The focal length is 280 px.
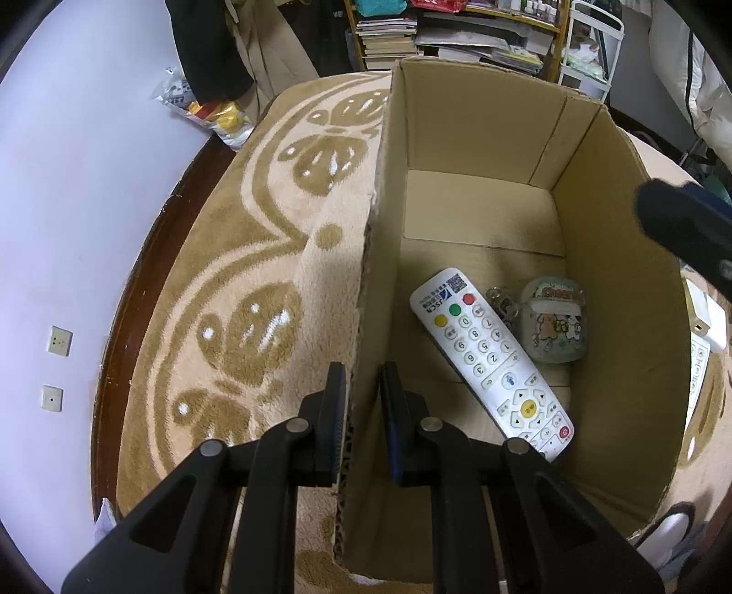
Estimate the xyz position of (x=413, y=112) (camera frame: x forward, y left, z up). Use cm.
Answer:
(16.0, -3.5, 12.6)

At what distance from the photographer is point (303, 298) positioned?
21.5 cm

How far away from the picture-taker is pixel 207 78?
55.6 centimetres

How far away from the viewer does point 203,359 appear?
22.0cm

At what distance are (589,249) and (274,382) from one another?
245mm

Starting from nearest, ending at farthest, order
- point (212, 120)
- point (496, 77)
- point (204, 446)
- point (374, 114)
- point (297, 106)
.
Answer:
point (204, 446)
point (496, 77)
point (374, 114)
point (297, 106)
point (212, 120)

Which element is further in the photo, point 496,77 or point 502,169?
point 502,169

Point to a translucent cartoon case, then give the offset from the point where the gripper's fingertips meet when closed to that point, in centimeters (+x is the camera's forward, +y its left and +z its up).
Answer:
(557,324), offset (1.3, -12.0, 1.9)

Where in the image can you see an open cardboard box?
(612, 257)

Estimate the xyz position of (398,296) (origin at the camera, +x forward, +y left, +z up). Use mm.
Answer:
(188, -24, 1)

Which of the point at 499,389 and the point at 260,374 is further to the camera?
the point at 260,374

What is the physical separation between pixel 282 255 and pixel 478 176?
182 mm

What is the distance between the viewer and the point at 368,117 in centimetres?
28.5

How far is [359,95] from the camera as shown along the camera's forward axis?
309 mm

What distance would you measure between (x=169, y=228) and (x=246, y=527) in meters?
1.122

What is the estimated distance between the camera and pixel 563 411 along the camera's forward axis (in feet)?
0.447

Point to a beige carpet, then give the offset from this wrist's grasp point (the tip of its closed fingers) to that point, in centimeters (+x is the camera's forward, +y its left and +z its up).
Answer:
[256,257], offset (11.4, 9.6, 7.2)

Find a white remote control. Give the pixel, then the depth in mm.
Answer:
(492, 361), 154 mm

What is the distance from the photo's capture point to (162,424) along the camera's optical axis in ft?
0.673

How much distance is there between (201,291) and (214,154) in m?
1.012

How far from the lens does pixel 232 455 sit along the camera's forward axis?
0.067 meters

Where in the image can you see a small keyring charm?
(503, 302)
